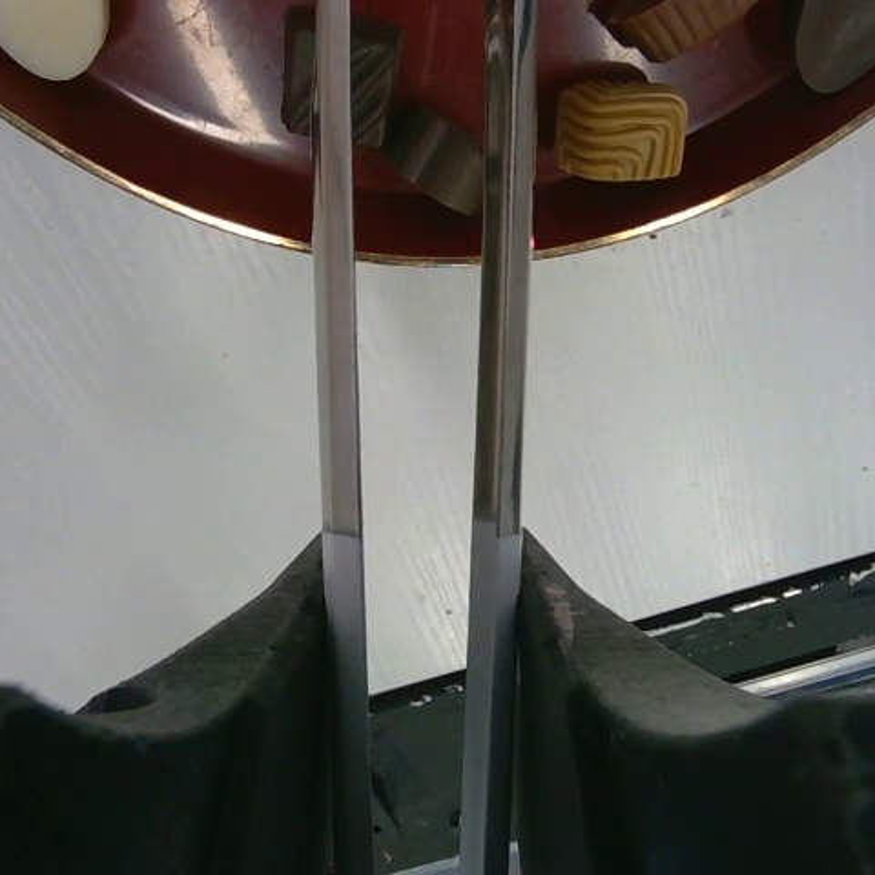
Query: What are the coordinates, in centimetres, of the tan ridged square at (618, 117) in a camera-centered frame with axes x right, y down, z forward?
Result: (4.1, -7.2, 17.5)
